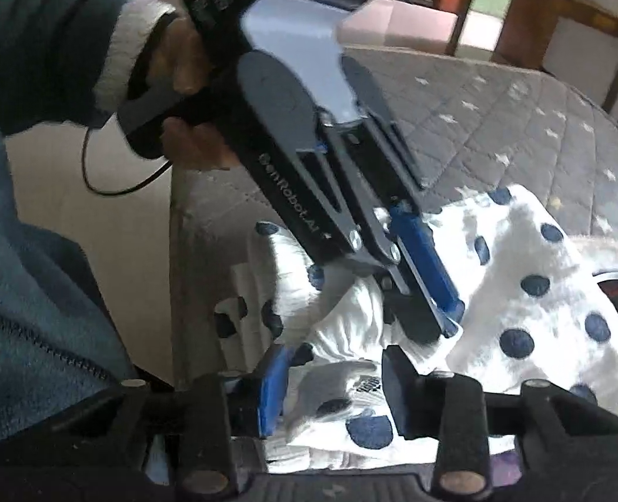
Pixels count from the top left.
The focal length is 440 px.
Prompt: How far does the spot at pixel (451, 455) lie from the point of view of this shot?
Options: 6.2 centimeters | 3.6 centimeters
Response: 6.2 centimeters

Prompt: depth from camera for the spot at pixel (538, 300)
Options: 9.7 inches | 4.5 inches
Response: 9.7 inches

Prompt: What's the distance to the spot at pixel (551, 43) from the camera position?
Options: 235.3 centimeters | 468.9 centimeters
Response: 235.3 centimeters

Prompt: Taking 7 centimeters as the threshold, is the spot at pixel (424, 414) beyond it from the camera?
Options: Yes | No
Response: Yes

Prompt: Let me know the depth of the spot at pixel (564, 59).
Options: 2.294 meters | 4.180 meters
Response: 2.294 meters

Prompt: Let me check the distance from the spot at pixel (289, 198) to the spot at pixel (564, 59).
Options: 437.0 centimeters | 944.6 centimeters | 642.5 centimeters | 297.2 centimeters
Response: 297.2 centimeters

